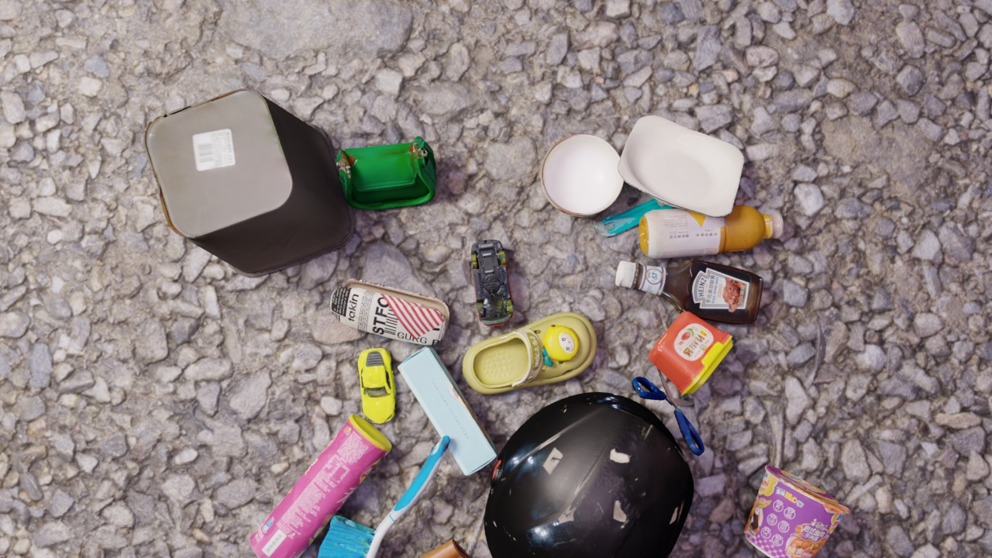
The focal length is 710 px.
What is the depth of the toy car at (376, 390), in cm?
98.4
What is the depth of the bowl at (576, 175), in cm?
99.4
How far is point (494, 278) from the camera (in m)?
0.967
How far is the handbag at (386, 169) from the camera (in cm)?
96.9
